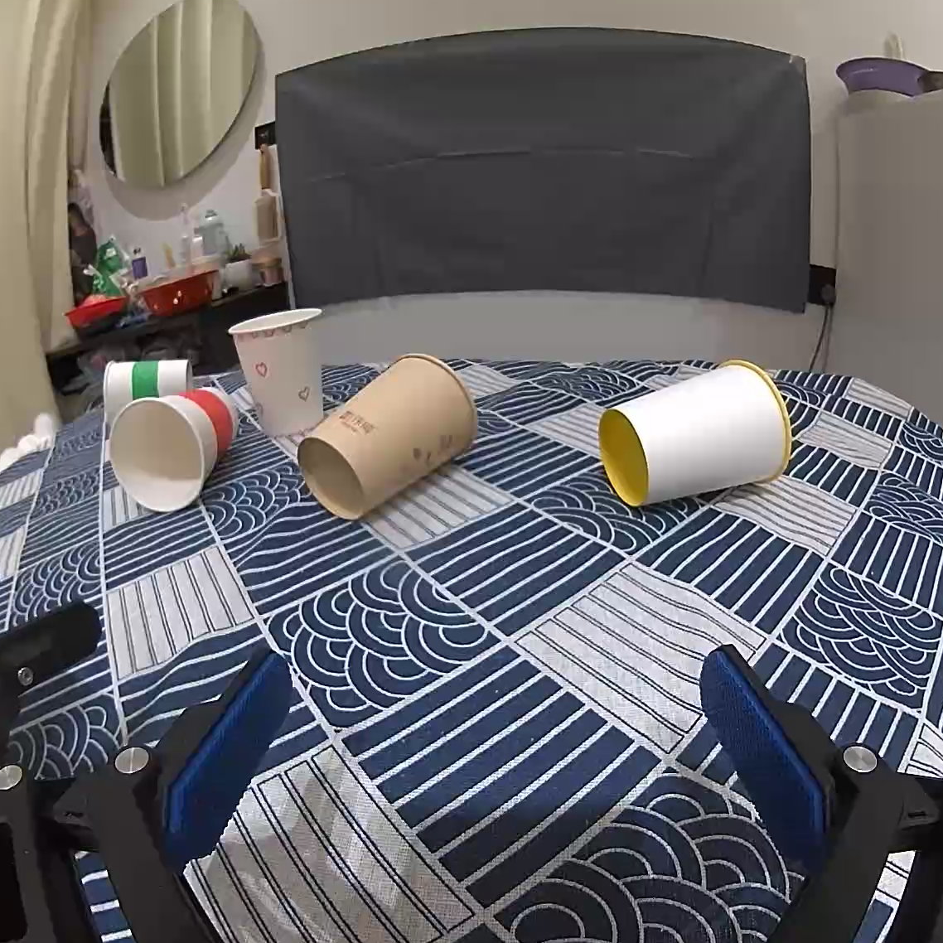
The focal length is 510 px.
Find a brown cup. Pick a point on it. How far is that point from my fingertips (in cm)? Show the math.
Where the fingertips would meet: pixel (493, 649), depth ≈ 12.9 cm
Brown cup: pixel (387, 442), depth ≈ 24.7 cm
Ahead = object depth − fingertip depth = 24.7 − 12.9 = 11.8 cm
Right of the fingertips ≈ -5.1 cm
Down from the fingertips ≈ -6.9 cm
Total distance = √(ahead² + right² + down²) = √(11.8² + (-5.1)² + (-6.9)²) = 14.6 cm
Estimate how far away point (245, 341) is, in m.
0.322
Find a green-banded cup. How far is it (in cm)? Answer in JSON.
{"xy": [147, 380], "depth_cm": 40.6}
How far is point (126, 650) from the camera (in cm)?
17.7
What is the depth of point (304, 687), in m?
0.167
